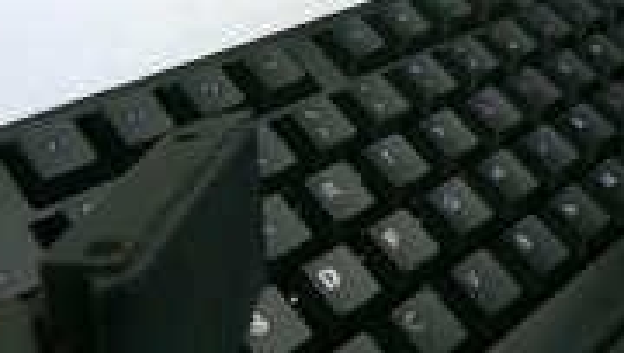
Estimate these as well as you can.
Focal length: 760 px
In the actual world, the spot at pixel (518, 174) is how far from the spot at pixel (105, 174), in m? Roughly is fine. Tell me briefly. It comes to 0.10 metres.
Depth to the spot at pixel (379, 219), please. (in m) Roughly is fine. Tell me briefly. Somewhere near 0.18 metres.
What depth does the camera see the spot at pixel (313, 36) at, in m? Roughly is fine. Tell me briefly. Somewhere near 0.22 metres.
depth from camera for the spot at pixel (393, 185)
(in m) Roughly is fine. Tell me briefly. Looks like 0.19 metres.
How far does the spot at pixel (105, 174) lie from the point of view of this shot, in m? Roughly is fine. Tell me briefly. I'd estimate 0.18 metres.
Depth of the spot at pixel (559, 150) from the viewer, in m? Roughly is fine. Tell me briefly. Its depth is about 0.20 metres.
